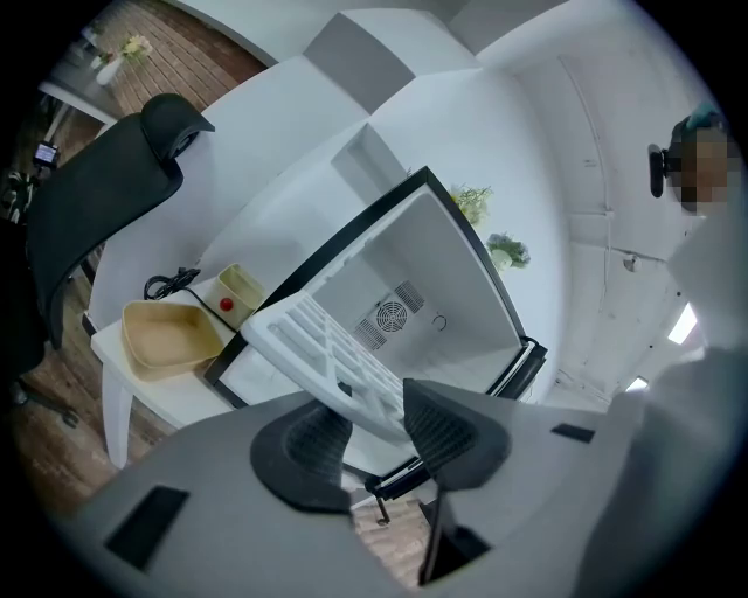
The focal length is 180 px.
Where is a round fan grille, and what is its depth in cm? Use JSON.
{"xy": [390, 317], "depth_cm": 43.9}
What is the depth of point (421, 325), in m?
0.47
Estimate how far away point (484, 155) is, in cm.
60.7
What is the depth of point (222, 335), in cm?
28.4
